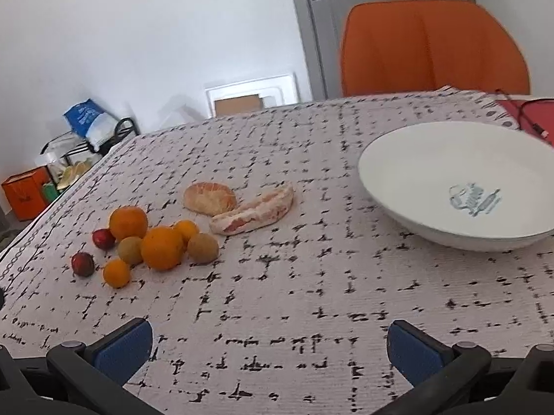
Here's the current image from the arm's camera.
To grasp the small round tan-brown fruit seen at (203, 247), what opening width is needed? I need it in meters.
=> My estimate is 0.027 m.
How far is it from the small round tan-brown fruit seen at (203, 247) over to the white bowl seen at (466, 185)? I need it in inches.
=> Roughly 9.7 in.
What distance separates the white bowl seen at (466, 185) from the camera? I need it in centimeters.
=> About 30.9 cm.
